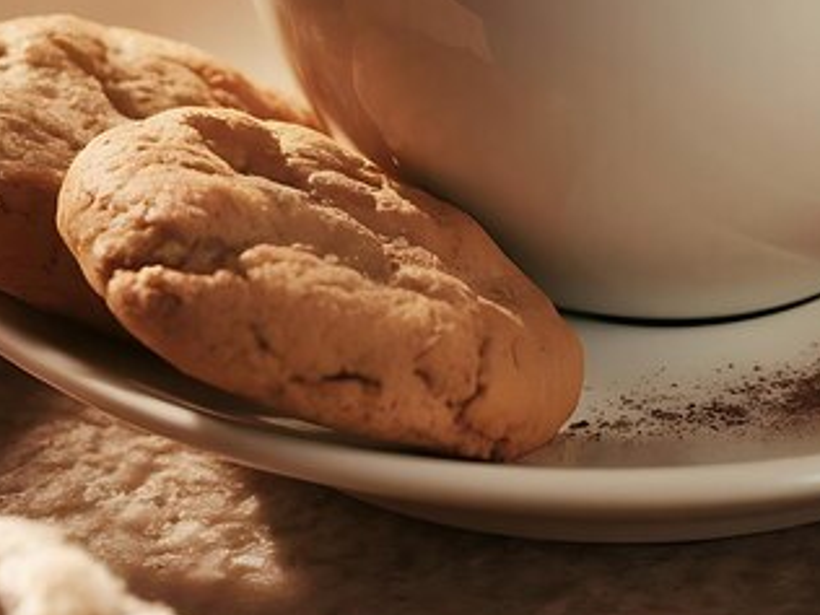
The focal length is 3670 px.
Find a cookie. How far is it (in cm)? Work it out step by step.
Location: (315, 286)
Edge pixels: (71, 167), (574, 400)
Size in the image = √((574 − 71)² + (400 − 167)²) = 554 px
Real size ≈ 5.4 cm
Distance = focal length × real size / size in the image = 3670 × 5.4 / 554 = 35.8 cm
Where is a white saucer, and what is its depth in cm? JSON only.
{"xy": [668, 380], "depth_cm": 39.0}
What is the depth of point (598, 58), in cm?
37.6
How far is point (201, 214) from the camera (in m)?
0.354
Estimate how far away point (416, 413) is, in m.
0.353
